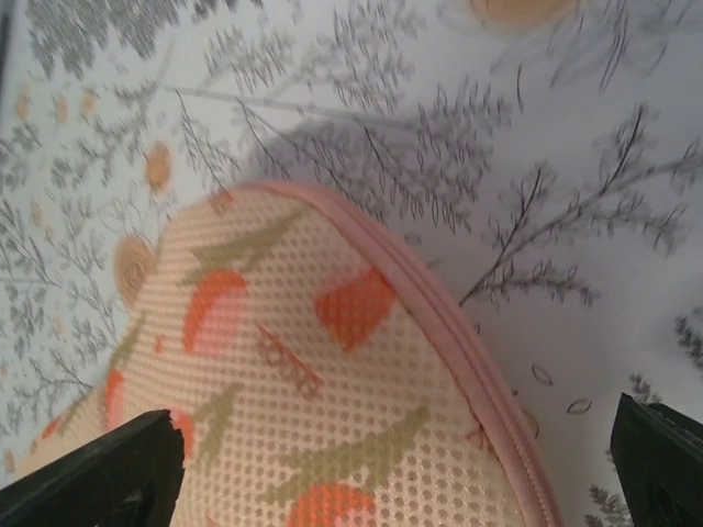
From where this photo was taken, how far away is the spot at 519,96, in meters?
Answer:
0.121 m.
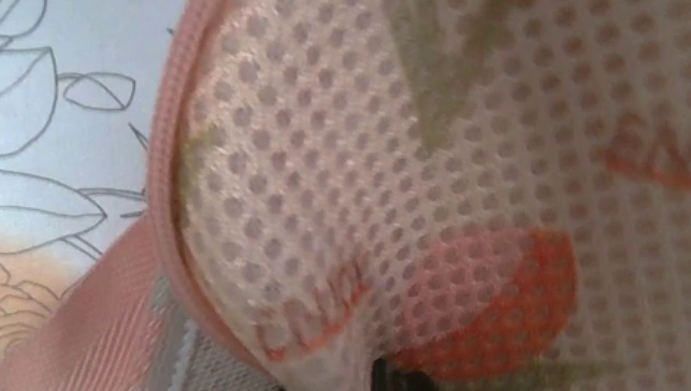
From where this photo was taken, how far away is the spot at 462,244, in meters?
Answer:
0.096 m.
